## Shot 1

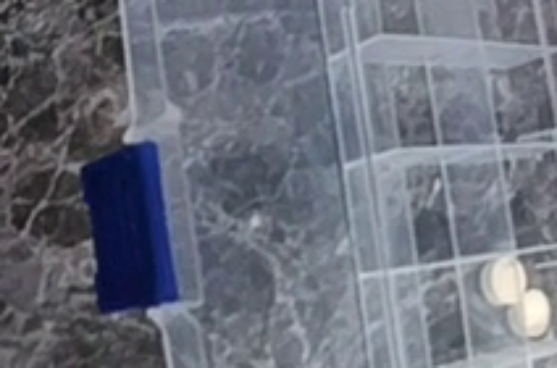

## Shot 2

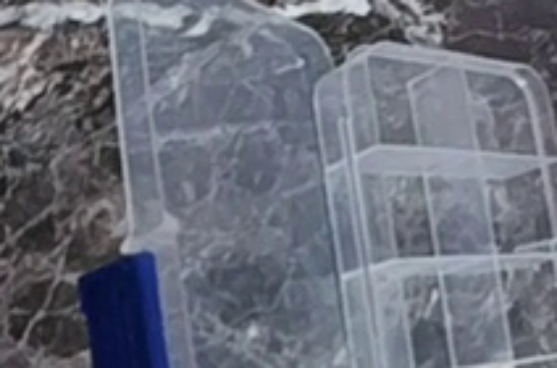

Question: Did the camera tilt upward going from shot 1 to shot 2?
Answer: Yes

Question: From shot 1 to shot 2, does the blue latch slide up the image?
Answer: No

